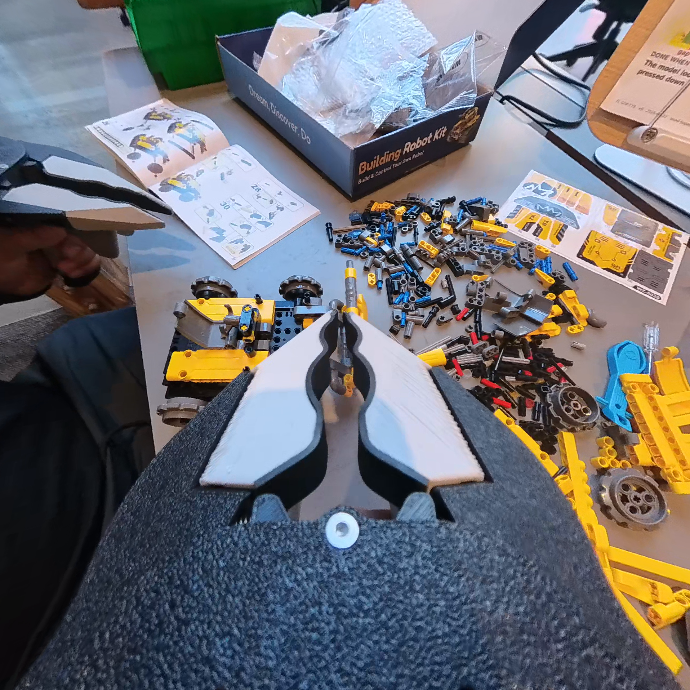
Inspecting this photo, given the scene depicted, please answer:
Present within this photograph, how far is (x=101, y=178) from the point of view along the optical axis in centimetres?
24.6

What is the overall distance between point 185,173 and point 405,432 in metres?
0.429

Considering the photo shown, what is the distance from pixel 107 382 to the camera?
33.8cm

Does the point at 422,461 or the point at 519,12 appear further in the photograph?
the point at 519,12

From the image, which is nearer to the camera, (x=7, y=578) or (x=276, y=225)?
(x=7, y=578)

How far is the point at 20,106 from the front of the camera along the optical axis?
177.1 cm

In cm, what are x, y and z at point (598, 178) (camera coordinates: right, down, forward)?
(33.7, -22.1, 38.5)

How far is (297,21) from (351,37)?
104mm

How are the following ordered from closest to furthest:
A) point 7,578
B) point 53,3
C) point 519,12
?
point 7,578, point 519,12, point 53,3

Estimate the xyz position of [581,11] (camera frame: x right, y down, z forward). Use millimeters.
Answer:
(1423, -2004, 1745)

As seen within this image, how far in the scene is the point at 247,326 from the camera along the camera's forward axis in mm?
203

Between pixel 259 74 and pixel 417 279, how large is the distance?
0.377 meters

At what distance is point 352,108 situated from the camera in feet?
1.301

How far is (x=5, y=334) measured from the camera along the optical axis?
1025mm

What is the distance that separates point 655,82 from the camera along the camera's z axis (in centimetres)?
29.0

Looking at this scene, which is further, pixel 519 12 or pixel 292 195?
pixel 519 12

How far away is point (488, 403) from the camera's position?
24.1cm

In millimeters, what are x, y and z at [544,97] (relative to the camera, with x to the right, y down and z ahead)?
(328, -407, 478)

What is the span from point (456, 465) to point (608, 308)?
13.05 inches

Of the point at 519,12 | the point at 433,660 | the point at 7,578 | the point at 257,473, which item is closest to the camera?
the point at 433,660

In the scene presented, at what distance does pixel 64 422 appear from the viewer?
10.81 inches

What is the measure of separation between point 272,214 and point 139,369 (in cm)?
24.8

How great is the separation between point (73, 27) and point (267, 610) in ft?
13.359
